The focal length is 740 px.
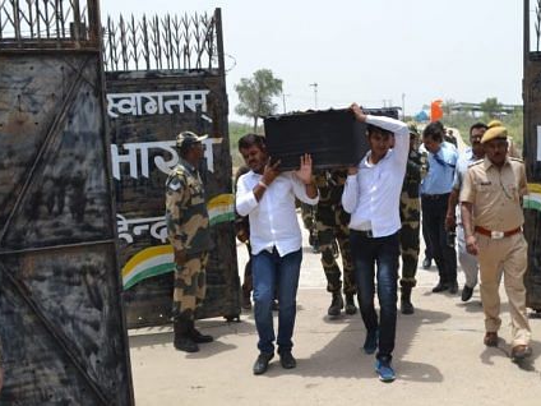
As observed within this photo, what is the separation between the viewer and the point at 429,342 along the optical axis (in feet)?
19.3

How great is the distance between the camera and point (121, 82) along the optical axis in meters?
6.28

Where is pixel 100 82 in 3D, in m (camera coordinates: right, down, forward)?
(-0.81, -0.58, 3.64)

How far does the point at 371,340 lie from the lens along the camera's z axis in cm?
563

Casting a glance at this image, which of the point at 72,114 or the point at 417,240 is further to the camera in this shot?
the point at 417,240

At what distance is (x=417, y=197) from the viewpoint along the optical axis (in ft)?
21.9

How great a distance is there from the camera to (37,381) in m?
3.75

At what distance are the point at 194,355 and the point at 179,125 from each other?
1.91 m

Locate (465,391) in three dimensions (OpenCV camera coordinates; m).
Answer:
(1.27, 1.23, 4.77)

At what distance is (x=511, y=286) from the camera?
5255 mm

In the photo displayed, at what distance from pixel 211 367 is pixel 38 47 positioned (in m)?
2.96

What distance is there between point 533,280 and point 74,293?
4.12 meters

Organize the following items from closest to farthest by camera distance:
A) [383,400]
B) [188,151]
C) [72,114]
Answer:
[72,114] < [383,400] < [188,151]

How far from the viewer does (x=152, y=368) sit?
18.9 ft

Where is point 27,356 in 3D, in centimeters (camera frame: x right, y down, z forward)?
(-117, 75, 372)

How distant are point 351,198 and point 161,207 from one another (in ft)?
6.64

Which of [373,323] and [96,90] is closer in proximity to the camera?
[96,90]

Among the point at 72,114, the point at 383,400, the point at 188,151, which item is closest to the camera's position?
the point at 72,114

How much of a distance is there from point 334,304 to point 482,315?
53.4 inches

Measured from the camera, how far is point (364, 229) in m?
5.05

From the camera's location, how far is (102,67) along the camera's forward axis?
143 inches

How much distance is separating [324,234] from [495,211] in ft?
5.80

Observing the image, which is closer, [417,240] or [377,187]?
[377,187]
